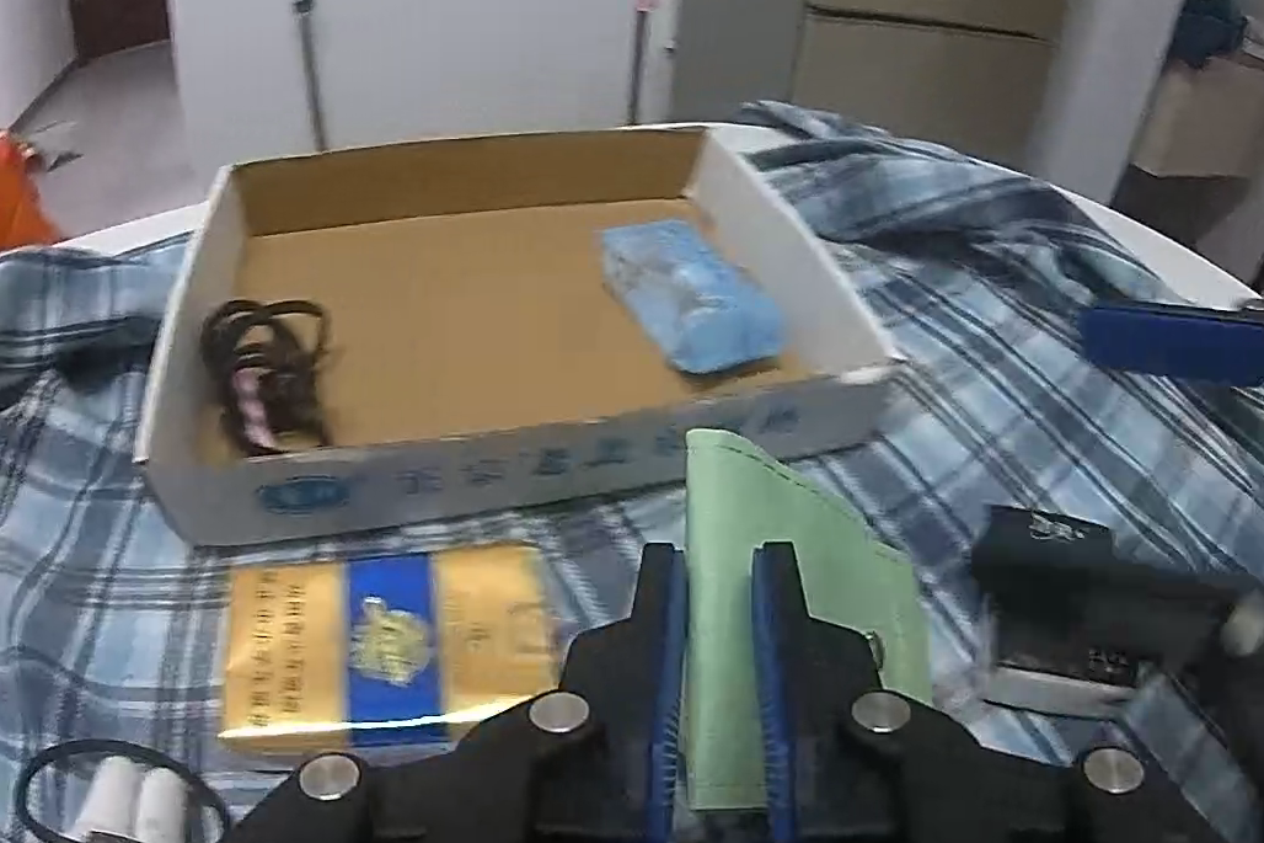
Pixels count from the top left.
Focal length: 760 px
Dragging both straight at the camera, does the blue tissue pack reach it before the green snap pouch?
no
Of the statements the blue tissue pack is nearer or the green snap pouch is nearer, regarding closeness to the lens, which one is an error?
the blue tissue pack is nearer
